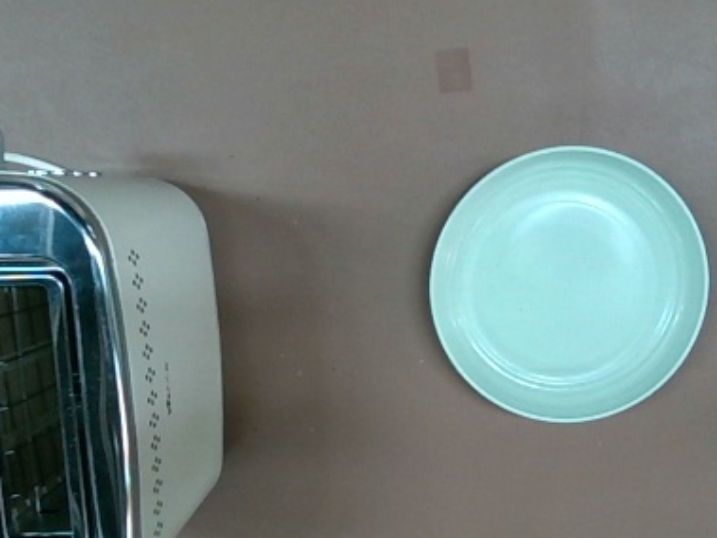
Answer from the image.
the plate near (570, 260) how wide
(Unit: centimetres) 20 centimetres.
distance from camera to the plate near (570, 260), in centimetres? 54 centimetres.
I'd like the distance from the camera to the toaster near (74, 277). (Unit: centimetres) 37 centimetres.
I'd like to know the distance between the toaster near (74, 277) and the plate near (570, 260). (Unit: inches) 13 inches.
